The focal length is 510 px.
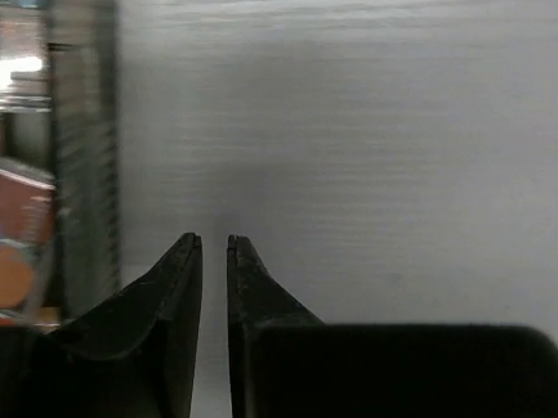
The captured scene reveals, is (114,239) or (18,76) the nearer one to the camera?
(18,76)

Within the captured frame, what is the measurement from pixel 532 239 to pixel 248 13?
0.12 meters

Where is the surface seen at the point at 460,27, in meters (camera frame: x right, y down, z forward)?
(0.054, -0.054, 0.154)

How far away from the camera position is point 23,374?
0.120ft

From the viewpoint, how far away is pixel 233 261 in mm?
119

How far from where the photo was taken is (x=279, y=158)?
16.7cm

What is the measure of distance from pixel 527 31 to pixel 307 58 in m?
0.07

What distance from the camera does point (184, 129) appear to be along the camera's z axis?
0.16 metres

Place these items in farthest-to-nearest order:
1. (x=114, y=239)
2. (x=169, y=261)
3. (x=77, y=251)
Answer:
1. (x=114, y=239)
2. (x=77, y=251)
3. (x=169, y=261)

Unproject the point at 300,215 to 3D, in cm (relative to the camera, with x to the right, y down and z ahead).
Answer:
(0.7, 0.2, 17.4)

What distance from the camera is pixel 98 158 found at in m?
0.16

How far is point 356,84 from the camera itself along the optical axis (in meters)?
0.16

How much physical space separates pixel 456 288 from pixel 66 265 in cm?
13.0

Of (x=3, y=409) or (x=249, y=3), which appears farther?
(x=249, y=3)

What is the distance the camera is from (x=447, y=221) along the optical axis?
0.17 meters

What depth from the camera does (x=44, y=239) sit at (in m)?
0.14

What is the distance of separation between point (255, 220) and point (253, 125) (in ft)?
0.11

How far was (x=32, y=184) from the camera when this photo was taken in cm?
14.1

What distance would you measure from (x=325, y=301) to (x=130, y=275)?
0.07 meters

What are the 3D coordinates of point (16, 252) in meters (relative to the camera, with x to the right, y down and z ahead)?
(-0.079, 0.013, 0.145)

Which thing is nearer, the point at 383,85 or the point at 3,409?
the point at 3,409

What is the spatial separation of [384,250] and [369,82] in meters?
0.06

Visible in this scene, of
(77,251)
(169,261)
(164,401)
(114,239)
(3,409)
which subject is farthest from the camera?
(114,239)
